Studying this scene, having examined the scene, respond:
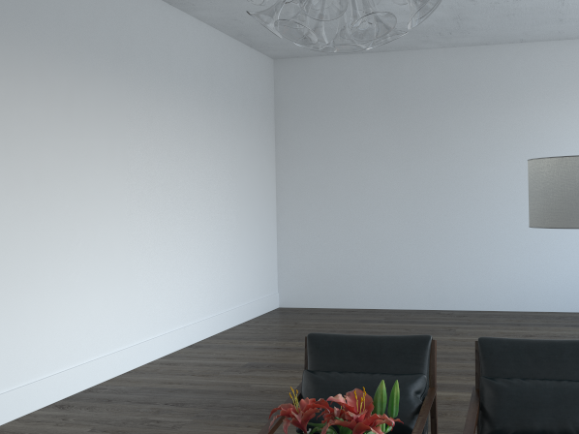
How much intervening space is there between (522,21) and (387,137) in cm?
235

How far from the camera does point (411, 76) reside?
10.6 metres

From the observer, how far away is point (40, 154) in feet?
19.2

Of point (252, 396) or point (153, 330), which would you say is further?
point (153, 330)

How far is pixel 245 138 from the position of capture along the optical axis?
10.0 m

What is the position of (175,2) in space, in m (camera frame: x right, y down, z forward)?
(-1.05, -1.98, 7.88)

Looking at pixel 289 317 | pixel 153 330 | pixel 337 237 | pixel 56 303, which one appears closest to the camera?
pixel 56 303

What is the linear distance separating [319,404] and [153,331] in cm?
584

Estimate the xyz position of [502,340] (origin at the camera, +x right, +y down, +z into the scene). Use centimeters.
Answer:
(101, 58, 408)

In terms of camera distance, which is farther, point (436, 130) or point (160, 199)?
point (436, 130)

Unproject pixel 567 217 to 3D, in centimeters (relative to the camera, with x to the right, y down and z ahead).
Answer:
(77, 0, 239)

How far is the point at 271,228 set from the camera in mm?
10950

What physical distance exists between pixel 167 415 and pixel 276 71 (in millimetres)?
6420

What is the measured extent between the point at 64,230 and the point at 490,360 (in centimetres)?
335

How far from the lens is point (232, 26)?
9.02m

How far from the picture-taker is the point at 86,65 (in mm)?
6468

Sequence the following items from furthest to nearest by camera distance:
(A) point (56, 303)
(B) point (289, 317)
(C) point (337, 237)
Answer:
(C) point (337, 237) → (B) point (289, 317) → (A) point (56, 303)

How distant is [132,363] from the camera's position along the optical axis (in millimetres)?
7122

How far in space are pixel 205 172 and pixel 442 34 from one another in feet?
10.4

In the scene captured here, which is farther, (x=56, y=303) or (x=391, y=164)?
(x=391, y=164)

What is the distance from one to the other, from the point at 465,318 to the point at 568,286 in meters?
1.38

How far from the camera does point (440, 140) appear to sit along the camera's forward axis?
10563mm

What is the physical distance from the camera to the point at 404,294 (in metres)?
10.7
